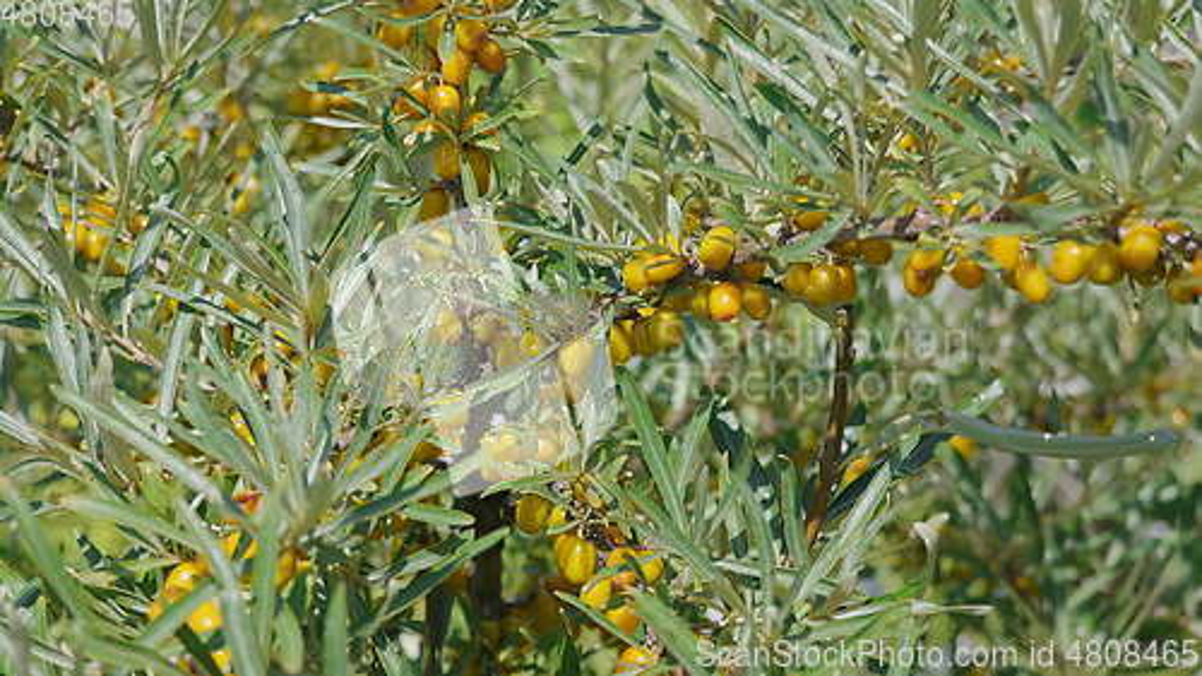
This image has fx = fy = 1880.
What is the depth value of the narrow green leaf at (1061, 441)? It's about 42.6 cm away.
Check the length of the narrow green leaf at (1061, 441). It's about 5.2 cm long.
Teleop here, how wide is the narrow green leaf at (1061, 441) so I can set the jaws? It measures about 0.5 cm.
